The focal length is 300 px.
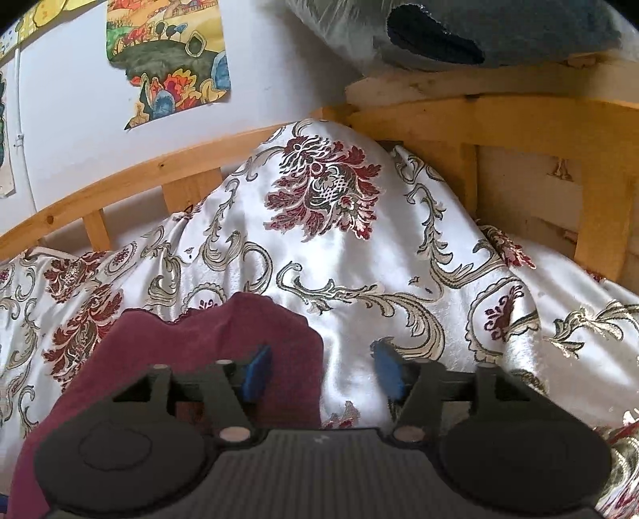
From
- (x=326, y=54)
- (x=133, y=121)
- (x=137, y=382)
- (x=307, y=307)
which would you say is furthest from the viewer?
(x=326, y=54)

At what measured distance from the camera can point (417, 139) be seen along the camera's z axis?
1.143ft

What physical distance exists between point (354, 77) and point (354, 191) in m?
0.434

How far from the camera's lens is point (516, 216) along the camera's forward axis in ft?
0.879

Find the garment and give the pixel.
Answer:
[191, 359]

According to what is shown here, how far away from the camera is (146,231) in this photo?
0.531 m

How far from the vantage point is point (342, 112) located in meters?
0.517

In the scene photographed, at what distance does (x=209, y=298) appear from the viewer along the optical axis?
31.4 cm

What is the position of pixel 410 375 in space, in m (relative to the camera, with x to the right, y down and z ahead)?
(0.029, 0.032, 0.092)

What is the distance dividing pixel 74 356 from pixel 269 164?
0.387 meters

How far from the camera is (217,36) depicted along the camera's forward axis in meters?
0.446

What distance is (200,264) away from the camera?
0.346 metres

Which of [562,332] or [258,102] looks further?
[258,102]

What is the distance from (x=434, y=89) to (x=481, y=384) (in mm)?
375

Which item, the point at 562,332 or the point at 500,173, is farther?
the point at 500,173

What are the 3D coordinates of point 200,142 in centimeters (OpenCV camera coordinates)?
(-25.6, -28.4, 53.7)

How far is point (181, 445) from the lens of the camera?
0.050 meters

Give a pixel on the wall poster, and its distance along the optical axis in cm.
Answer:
(172, 55), 43.5 cm

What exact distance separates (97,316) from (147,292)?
3.35 inches
